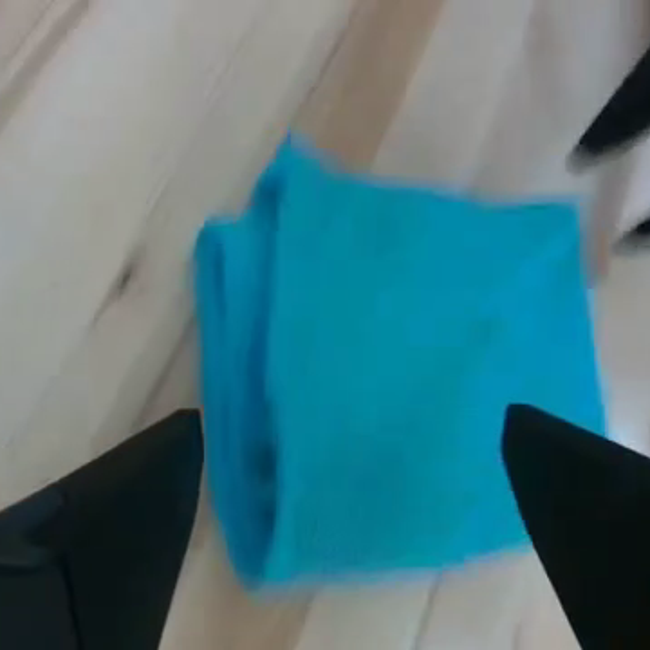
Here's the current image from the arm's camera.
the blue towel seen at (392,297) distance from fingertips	10.1 cm
